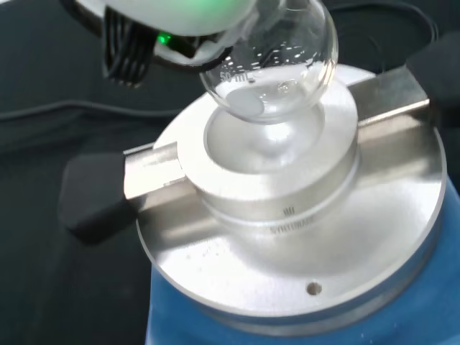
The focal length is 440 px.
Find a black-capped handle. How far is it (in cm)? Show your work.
Location: (95, 208)
Edges: (59, 205), (124, 192)
Apparent size = sqrt((124 - 59)^2 + (205 - 192)^2) = 66 px
Actual size: about 2.9 cm
Depth = focal length * actual size / apparent size = 440 * 2.9 / 66 = 19.3 cm
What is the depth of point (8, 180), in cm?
38.7
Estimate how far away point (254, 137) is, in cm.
19.0
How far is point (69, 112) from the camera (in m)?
0.43
